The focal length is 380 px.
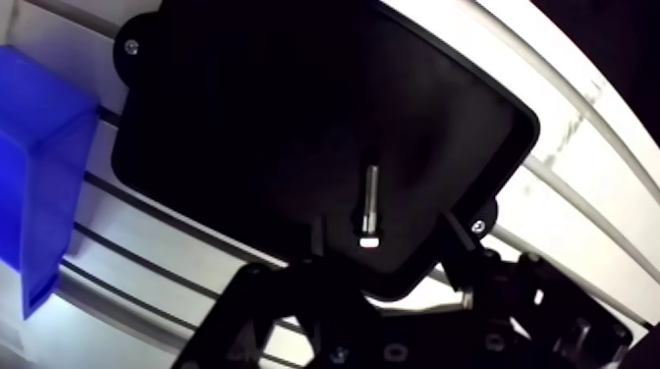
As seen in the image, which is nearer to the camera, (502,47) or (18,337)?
(502,47)

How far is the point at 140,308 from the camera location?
0.282m

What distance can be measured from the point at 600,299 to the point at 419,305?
0.189 meters

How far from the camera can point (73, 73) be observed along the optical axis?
0.185 m

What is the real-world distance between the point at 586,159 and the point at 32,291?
0.383 metres

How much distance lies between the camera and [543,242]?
23.1cm

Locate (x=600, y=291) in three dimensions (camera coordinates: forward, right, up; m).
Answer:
(0.258, 0.256, -0.093)

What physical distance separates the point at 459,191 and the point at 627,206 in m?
0.156

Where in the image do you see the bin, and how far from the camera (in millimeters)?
[39,177], 149 millimeters

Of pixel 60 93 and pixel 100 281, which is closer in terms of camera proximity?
pixel 60 93

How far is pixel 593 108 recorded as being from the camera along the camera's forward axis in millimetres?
185

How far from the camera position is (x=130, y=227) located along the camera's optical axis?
0.783 ft

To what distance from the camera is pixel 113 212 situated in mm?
233

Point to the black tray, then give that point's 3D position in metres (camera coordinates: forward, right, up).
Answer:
(246,107), at (0.186, -0.035, 0.041)

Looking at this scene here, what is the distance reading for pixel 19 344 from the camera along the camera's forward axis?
32.5 centimetres

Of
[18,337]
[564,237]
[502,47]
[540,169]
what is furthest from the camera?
[18,337]

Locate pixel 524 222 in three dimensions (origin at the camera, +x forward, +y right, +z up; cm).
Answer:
(22.3, 14.0, -2.3)

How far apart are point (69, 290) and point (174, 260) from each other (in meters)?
0.123

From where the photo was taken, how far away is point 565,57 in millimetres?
170
